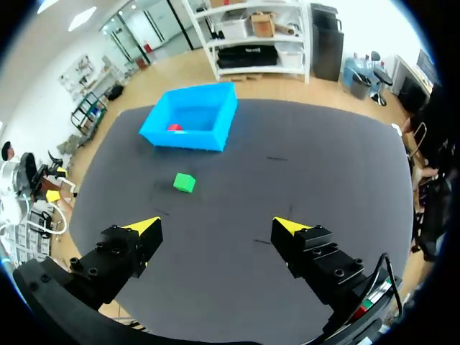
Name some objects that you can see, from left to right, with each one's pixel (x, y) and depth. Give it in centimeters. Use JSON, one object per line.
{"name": "black bag", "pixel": [116, 90], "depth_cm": 281.1}
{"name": "red block", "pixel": [175, 126], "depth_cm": 37.6}
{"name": "green cube", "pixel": [184, 182], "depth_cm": 29.7}
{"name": "blue plastic bin", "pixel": [201, 117], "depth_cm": 41.0}
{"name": "black bag", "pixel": [241, 56], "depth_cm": 140.5}
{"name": "white metal shelf", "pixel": [267, 69], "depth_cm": 140.3}
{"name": "white storage box", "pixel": [290, 54], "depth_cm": 113.4}

